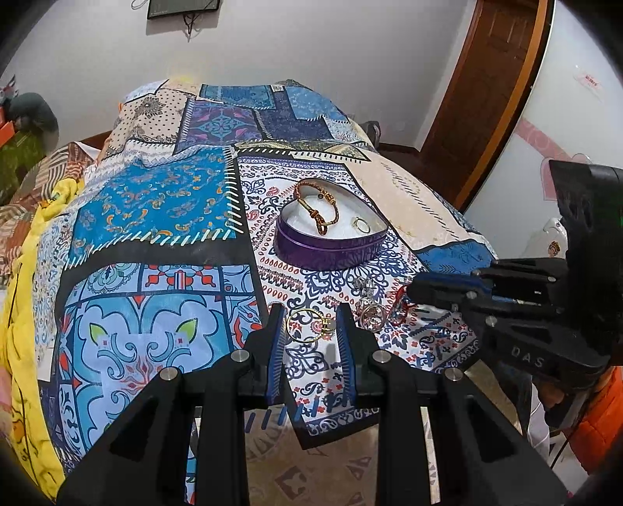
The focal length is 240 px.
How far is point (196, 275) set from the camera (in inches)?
6.75

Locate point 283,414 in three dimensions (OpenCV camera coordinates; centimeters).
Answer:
(-1.7, 9.8, 11.8)

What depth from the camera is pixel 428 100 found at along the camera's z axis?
165.8 centimetres

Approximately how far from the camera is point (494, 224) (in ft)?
3.09

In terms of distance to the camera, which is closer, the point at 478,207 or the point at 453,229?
the point at 453,229

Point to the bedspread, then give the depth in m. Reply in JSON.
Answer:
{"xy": [156, 202], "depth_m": 0.219}

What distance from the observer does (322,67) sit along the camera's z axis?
48.29 inches

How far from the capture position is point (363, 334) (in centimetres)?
9.4

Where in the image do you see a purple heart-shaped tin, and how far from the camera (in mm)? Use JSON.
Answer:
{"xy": [331, 249], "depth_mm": 186}

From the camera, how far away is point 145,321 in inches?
5.21

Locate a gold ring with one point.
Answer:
(310,325)

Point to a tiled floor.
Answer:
[312,467]

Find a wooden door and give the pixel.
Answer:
(498, 78)

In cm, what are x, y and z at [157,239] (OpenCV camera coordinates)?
(-14.1, -1.1, 18.5)

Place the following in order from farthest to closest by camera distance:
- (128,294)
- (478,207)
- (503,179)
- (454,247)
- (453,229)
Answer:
1. (478,207)
2. (503,179)
3. (453,229)
4. (454,247)
5. (128,294)

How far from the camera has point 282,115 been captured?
0.64m

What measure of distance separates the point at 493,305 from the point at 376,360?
0.08m

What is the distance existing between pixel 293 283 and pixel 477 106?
2.04m

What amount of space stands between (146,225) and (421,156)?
2.33 meters

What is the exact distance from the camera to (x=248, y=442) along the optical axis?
0.10m

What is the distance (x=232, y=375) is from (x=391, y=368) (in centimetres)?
5.3

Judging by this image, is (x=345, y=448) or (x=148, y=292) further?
(x=148, y=292)
